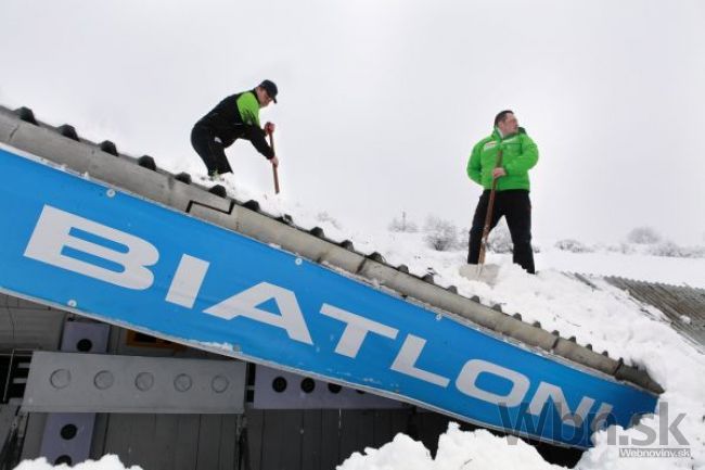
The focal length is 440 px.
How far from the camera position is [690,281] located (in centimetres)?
855

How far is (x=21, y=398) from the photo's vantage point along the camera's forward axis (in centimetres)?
286

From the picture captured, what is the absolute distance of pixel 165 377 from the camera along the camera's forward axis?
9.87ft

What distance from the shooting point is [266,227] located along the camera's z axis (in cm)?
230

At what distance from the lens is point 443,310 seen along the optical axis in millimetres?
2701

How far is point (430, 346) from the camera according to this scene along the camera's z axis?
2666mm

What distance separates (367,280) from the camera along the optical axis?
8.23 ft

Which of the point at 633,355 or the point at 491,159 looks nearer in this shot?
the point at 633,355

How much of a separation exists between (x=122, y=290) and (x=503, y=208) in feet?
15.0

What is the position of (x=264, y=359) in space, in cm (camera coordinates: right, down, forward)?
(-47, 66, 232)

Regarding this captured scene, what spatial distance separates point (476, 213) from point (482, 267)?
1.12 metres

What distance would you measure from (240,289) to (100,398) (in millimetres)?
1424

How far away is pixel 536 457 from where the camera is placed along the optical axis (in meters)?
1.97

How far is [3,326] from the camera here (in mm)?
2908

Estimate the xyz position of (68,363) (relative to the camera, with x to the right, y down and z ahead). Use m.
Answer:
(-1.83, 0.83, 2.82)

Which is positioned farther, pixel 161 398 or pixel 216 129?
pixel 216 129

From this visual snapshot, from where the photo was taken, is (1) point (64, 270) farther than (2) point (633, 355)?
No

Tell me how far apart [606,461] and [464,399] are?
2.69 ft

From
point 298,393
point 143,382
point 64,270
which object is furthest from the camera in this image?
point 298,393

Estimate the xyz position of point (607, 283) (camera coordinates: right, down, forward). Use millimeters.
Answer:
(3273, 625, 5594)

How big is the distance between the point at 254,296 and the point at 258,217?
41 cm

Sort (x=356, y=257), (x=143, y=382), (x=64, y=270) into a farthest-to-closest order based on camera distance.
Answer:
(x=143, y=382), (x=356, y=257), (x=64, y=270)

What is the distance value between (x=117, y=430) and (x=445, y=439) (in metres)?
2.43
